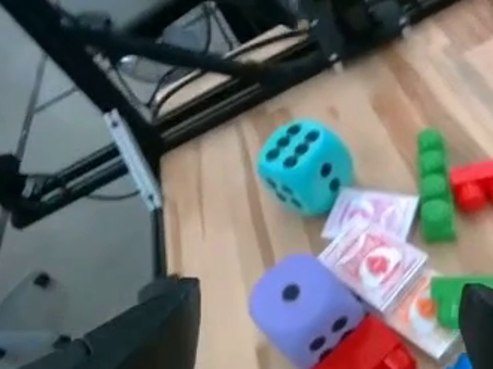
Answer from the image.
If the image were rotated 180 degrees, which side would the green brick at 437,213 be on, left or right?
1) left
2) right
1
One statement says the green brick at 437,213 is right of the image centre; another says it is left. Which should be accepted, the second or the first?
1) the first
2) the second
1
